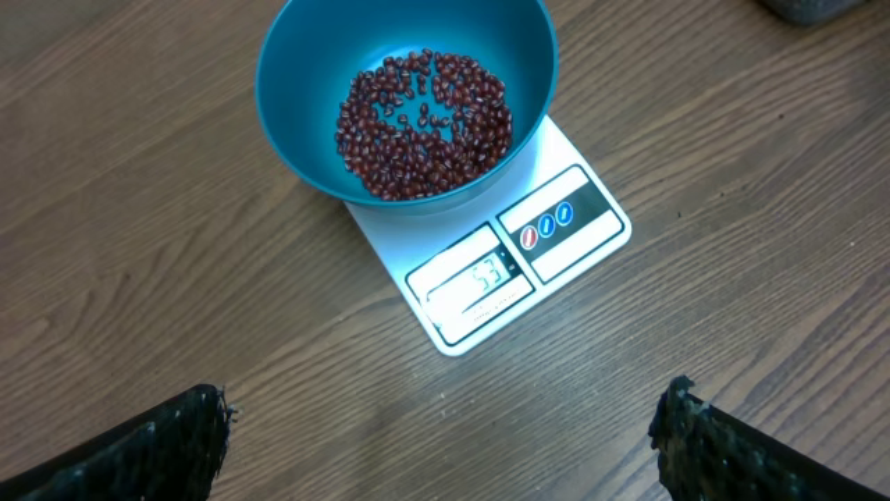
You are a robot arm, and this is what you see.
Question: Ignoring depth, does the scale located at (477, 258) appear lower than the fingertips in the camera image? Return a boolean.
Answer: False

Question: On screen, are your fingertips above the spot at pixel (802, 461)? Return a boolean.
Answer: True

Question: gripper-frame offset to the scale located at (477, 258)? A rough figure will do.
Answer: 0.02 metres right, 0.06 metres down and 0.20 metres forward

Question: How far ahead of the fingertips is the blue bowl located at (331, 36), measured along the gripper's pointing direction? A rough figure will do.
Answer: 0.25 metres

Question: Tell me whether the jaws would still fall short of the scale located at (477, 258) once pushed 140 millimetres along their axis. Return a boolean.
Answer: True

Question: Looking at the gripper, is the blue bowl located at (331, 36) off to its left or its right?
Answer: Left

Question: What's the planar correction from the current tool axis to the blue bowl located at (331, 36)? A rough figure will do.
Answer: 0.07 metres left and 0.07 metres up

